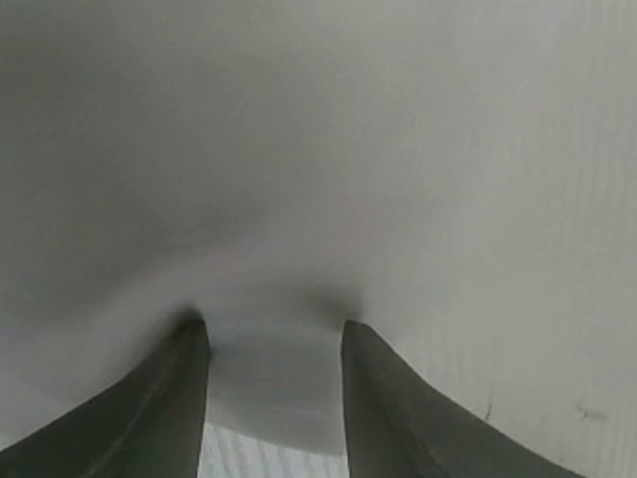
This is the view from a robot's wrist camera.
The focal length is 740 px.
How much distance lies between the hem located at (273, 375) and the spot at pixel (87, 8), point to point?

0.083m.

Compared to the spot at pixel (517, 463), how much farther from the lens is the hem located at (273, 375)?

0.079m.

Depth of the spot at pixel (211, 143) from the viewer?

0.134m.

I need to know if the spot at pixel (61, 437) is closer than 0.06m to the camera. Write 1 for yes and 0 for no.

0

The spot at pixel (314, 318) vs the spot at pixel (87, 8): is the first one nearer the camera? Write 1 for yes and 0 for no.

0

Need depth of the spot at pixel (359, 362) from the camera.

0.124m.

